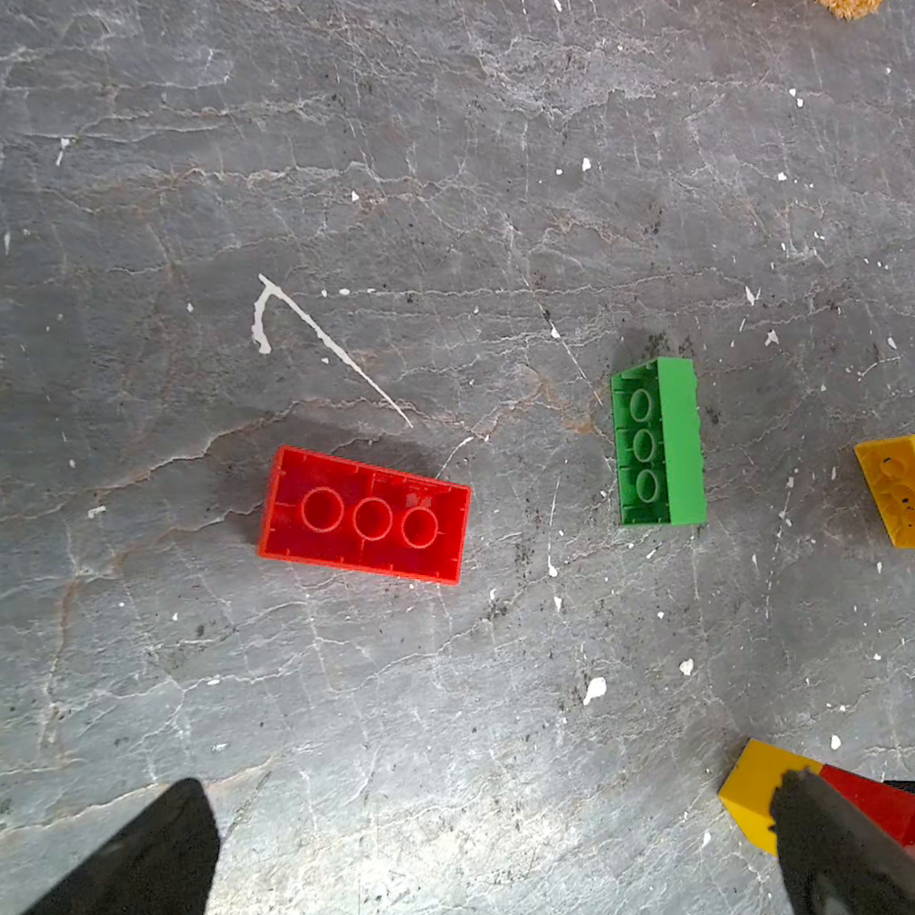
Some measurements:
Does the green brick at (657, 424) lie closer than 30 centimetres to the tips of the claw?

yep

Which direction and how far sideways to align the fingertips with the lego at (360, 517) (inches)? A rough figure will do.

left by 2 inches

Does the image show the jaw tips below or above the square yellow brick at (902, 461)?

below

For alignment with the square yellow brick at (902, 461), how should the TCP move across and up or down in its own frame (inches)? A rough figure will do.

right by 9 inches, down by 2 inches

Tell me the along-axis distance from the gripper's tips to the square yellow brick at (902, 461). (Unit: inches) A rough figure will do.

about 9 inches

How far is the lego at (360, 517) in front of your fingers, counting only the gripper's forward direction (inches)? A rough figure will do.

about 4 inches

